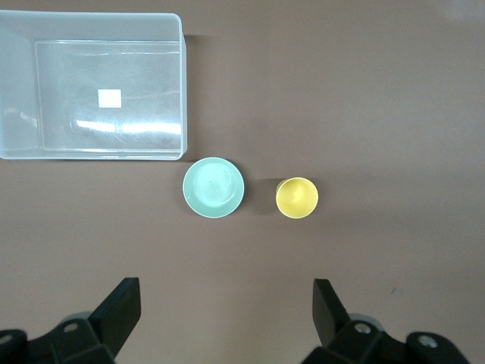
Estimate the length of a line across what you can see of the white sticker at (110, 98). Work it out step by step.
Physical size ≈ 4.4 cm
Endpoints: (98, 98), (120, 98)
Size in the image = 120 − 98 = 22 px
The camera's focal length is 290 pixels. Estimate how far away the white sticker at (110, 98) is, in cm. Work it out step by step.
Distance from the camera = focal length × physical size ÷ size in the image = 290 × 4.4 ÷ 22 = 58.0 cm
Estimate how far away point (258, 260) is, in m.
0.64
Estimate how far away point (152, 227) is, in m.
0.62
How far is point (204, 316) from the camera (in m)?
0.65
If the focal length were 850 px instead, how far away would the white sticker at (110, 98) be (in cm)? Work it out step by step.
Distance from the camera = focal length × physical size ÷ size in the image = 850 × 4.4 ÷ 22 = 170.0 cm
